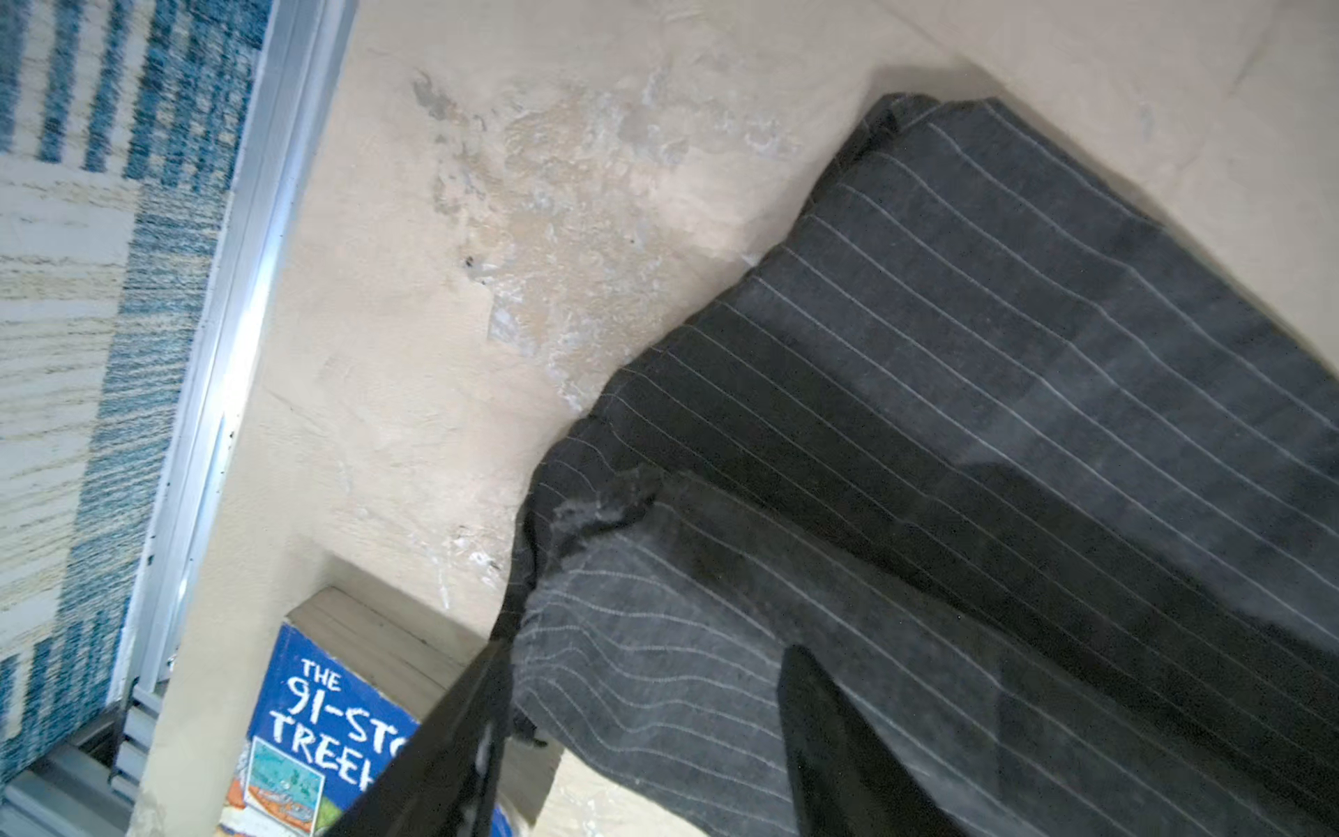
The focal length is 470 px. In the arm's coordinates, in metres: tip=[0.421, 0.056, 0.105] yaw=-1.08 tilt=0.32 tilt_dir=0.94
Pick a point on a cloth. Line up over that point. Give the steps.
Cloth: at (983, 388)
Where the gripper would land: (654, 599)
Error right in the picture ≈ 0.106 m
Error up in the picture ≈ 0.044 m
Picture right, in the arm's axes = (cos(yaw), sin(yaw)) = (cos(-1.08), sin(-1.08)) = (0.471, -0.882)
Picture up, in the arm's axes = (-sin(yaw), cos(yaw)) = (0.882, 0.471)
Move = error right · picture right + error up · picture up = 0.106 · (0.471, -0.882) + 0.044 · (0.882, 0.471) = (0.089, -0.073) m
Goal = tip + move = (0.421, 0.056) + (0.089, -0.073) = (0.510, -0.017) m
Length of the move = √(0.089² + (-0.073)²) = 0.115 m
Lined up already (within 0.02 m)? 0.115 ≥ 0.02, so no
